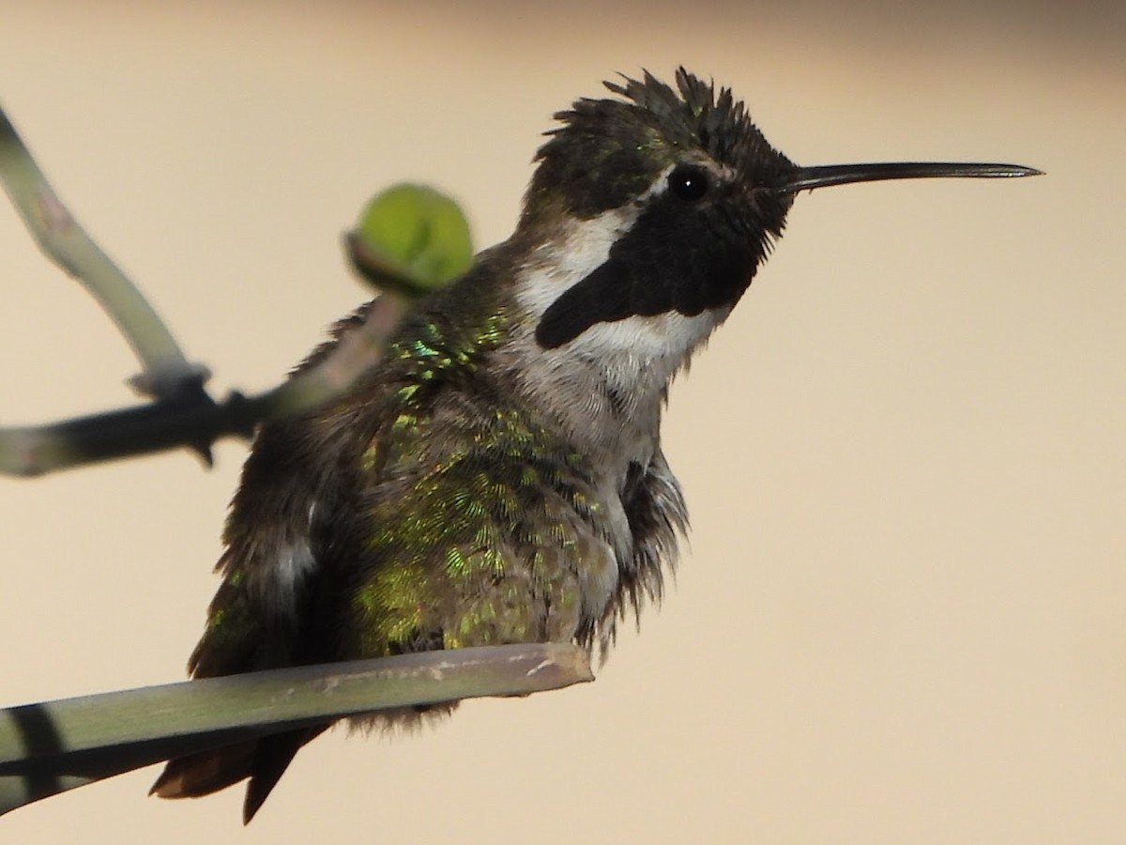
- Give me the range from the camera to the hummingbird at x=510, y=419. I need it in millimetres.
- 167 millimeters
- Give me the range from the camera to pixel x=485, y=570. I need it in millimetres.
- 160 millimeters
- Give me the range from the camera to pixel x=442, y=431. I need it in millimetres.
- 165 millimeters
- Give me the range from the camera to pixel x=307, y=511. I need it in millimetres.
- 163 millimeters
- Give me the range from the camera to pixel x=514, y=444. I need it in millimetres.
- 167 millimeters
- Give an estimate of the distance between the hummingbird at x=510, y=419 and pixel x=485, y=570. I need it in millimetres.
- 13 millimeters
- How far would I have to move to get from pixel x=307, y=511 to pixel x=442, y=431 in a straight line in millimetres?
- 11 millimeters
